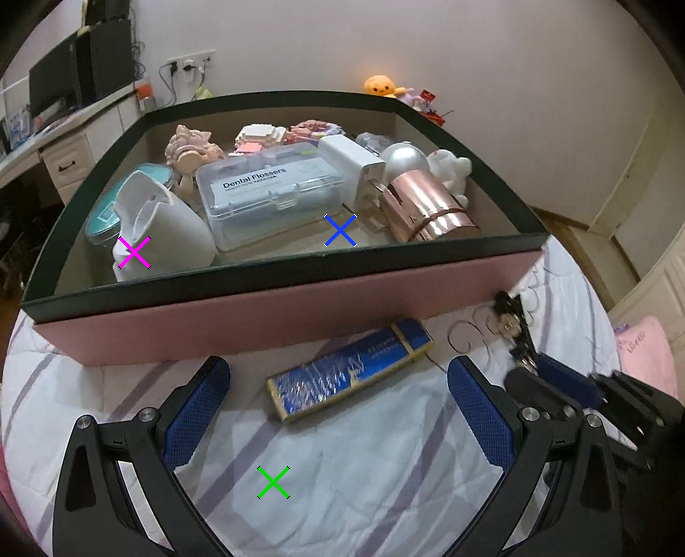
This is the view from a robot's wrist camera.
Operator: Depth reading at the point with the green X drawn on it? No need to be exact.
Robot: 8 centimeters
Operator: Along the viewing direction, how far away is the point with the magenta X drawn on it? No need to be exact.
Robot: 9 centimeters
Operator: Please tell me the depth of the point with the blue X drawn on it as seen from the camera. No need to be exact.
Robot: 17 centimeters
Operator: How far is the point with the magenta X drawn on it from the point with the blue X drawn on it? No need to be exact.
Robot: 12 centimeters
